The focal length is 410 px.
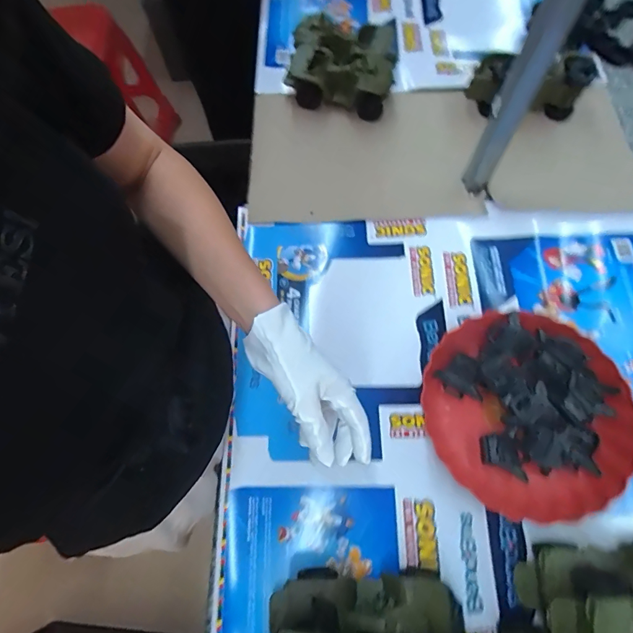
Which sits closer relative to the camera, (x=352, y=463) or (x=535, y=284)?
(x=352, y=463)

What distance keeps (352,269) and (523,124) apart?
392 millimetres

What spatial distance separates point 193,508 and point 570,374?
48.0 centimetres

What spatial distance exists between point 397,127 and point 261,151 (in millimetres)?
265

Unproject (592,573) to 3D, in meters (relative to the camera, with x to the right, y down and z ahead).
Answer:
(0.268, 0.250, 0.410)

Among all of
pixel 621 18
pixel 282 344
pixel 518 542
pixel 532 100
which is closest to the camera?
pixel 282 344

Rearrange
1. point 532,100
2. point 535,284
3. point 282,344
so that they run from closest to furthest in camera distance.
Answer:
point 282,344, point 535,284, point 532,100

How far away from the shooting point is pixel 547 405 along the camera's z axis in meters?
0.506

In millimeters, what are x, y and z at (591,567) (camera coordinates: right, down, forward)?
(270, 247, 415)

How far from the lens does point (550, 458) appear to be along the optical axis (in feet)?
1.607

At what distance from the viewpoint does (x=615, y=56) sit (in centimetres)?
74.2

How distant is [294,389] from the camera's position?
13.23 inches

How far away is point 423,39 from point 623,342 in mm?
630

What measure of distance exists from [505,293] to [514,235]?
0.103 m

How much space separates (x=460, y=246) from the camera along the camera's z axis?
2.059 feet

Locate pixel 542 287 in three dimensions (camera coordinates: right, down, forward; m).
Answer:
(0.326, -0.042, 0.602)

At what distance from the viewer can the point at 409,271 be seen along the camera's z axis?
61.8cm

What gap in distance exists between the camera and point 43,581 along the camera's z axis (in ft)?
2.860

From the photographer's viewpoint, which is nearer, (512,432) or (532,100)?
(512,432)

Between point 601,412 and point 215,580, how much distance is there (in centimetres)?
50.3

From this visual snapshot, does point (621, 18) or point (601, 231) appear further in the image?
point (621, 18)

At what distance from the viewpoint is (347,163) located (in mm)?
762

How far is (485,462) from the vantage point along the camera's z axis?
0.513 meters
